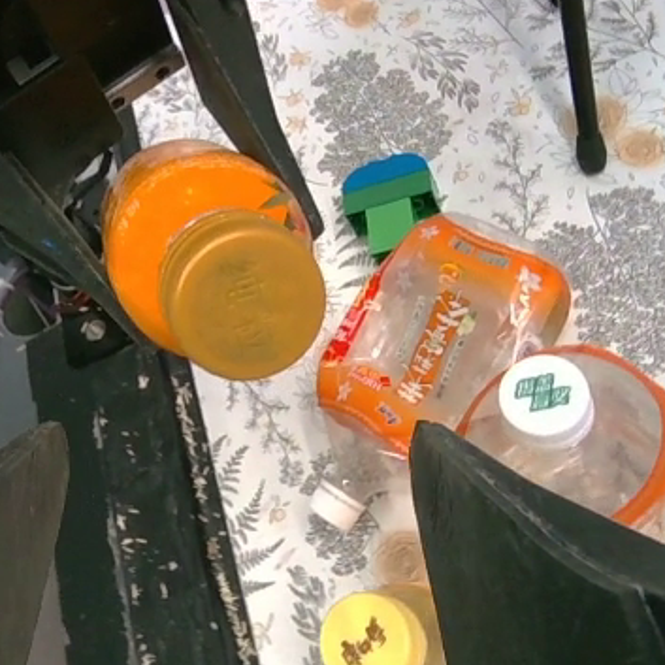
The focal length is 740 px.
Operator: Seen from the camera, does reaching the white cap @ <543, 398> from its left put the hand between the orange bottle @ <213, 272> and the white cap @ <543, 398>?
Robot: yes
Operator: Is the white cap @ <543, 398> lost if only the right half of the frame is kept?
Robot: no
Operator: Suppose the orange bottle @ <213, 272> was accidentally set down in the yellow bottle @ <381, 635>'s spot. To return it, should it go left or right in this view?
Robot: left
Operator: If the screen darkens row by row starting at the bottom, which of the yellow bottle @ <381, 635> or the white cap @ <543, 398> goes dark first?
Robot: the yellow bottle
